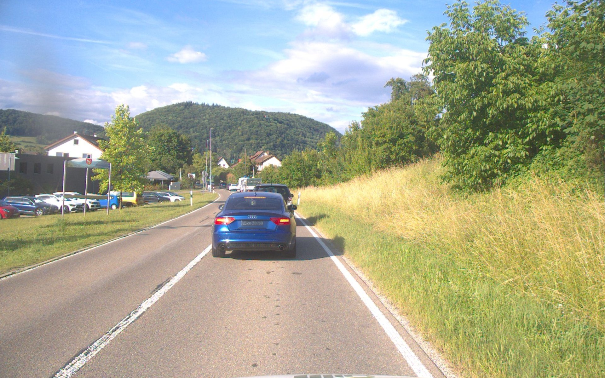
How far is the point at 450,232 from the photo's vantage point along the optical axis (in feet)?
33.9

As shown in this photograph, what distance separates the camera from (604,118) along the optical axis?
1046cm

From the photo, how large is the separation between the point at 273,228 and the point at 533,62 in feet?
35.1

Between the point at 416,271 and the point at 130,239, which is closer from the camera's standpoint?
the point at 416,271

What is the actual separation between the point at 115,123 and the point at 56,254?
3037cm

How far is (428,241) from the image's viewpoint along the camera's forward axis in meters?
11.6

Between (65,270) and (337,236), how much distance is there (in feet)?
24.4

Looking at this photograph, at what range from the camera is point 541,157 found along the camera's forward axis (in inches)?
620

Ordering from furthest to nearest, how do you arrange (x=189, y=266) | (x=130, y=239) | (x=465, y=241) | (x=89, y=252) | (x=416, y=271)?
1. (x=130, y=239)
2. (x=89, y=252)
3. (x=189, y=266)
4. (x=465, y=241)
5. (x=416, y=271)

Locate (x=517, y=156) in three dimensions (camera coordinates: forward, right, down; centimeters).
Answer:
(1621, 669, -90)

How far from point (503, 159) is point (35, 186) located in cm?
5376

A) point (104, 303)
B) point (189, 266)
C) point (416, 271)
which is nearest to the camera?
point (104, 303)

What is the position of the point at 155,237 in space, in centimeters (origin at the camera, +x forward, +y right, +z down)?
(1515, -452, 147)

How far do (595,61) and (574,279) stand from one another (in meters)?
5.29

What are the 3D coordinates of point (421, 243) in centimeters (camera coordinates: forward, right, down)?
(1179, 263, 126)

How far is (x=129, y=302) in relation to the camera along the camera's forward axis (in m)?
6.61

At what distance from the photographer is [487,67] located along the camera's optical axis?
1489cm

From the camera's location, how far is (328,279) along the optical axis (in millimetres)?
8524

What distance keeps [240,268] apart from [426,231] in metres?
4.69

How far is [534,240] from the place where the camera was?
917 cm

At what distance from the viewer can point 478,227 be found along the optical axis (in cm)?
1042

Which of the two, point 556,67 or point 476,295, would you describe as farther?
point 556,67

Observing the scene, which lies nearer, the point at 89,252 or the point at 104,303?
the point at 104,303
